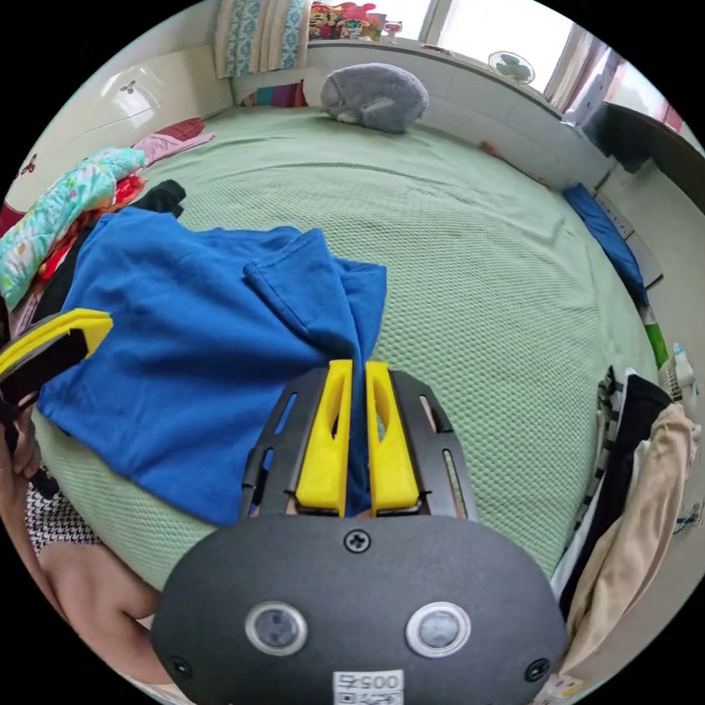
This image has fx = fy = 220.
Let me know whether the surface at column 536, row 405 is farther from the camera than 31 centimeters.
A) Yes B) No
B)
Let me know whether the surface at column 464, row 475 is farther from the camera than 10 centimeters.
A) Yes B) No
B)
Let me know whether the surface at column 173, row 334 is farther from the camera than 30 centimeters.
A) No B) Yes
A)
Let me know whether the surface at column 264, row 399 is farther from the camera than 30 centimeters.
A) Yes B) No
B)
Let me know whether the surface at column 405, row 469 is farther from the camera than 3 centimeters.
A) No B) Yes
B)
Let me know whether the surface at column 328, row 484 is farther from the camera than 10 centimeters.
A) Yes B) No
B)
